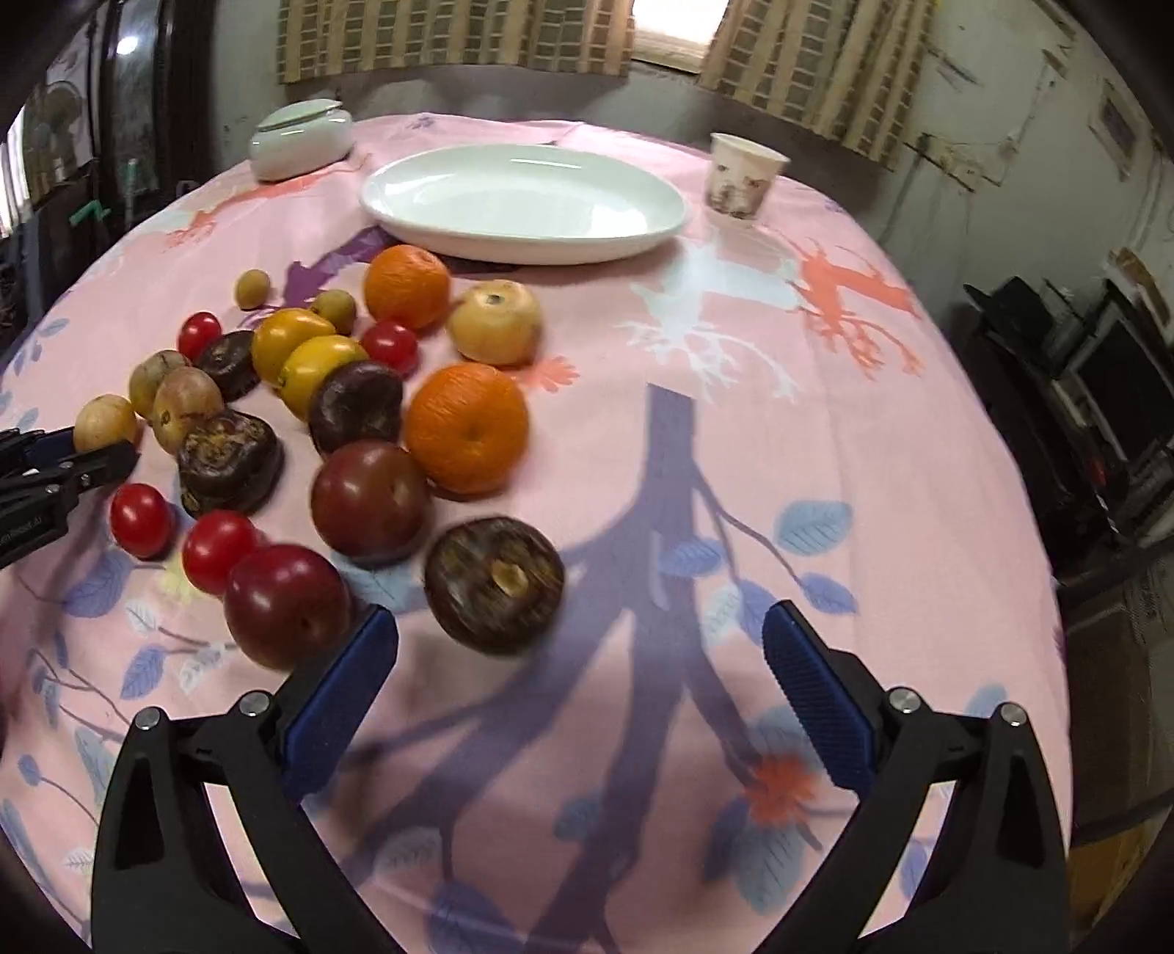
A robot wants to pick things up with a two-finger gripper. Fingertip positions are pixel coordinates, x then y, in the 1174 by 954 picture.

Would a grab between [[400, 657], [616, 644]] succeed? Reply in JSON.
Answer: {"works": false, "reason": "slips"}

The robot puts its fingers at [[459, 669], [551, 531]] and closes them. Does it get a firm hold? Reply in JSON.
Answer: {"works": true}

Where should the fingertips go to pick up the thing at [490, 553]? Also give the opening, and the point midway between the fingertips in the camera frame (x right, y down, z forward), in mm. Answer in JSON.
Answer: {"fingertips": [[395, 601], [598, 573]], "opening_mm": 66, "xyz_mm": [-27, 34, 137]}

